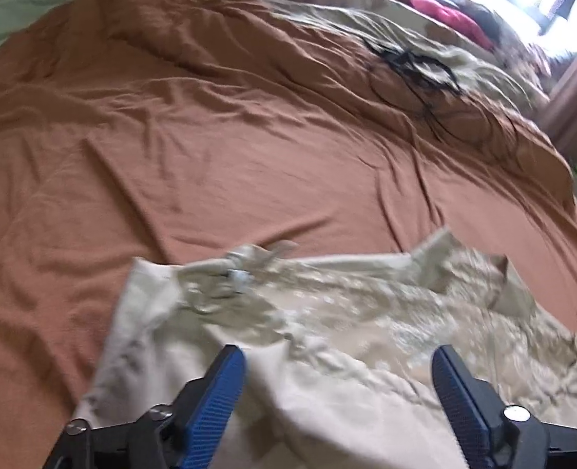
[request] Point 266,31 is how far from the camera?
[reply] 55.1 centimetres
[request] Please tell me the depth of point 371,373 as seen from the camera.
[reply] 22.9 centimetres
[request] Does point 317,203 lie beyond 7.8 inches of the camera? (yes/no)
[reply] yes
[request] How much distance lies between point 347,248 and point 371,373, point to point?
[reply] 14.9 centimetres
